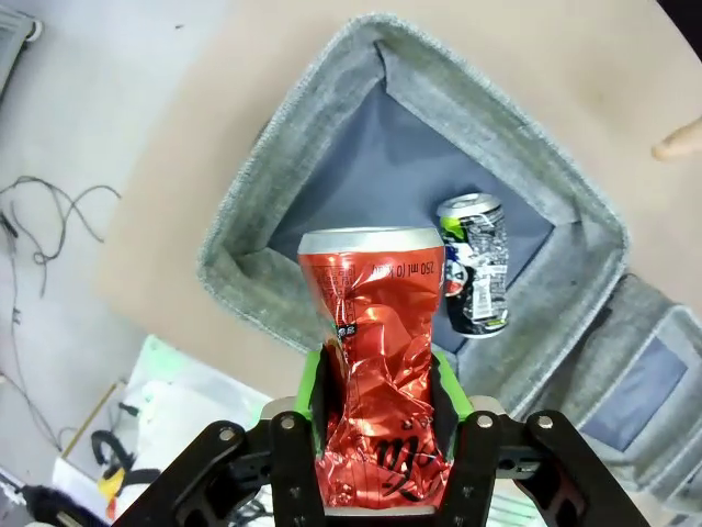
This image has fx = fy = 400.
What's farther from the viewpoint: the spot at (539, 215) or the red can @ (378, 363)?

The spot at (539, 215) is deeper.

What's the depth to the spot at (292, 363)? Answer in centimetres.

Estimated at 36.9 centimetres.

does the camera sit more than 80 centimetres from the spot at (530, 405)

No

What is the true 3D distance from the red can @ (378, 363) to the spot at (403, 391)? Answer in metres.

That's roughly 0.012 metres.

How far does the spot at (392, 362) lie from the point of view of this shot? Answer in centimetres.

It's 12.2 centimetres away.

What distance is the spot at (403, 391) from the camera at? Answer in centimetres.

About 12.2 centimetres from the camera.

